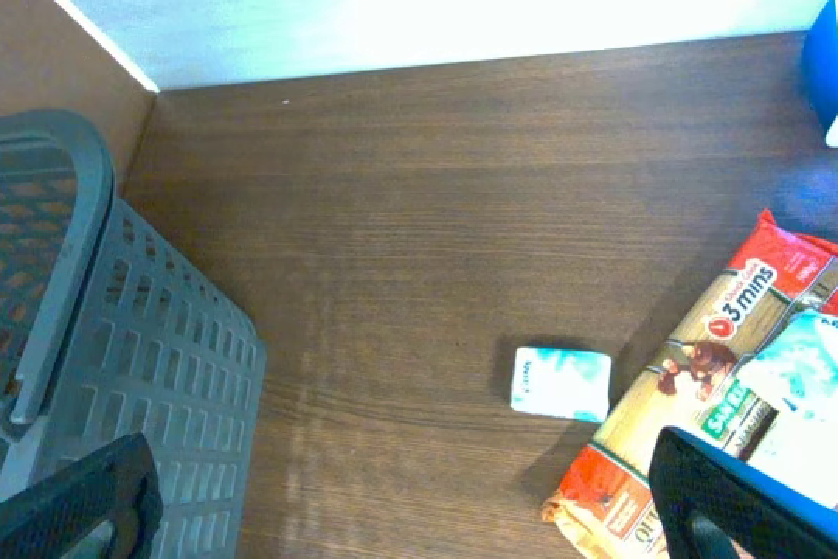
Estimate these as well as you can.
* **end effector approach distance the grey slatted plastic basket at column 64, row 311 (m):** 0.130
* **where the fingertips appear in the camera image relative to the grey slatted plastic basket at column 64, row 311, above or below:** below
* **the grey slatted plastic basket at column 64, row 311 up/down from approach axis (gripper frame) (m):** down 0.042
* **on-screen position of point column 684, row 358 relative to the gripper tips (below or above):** above
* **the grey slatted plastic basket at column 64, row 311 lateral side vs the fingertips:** left
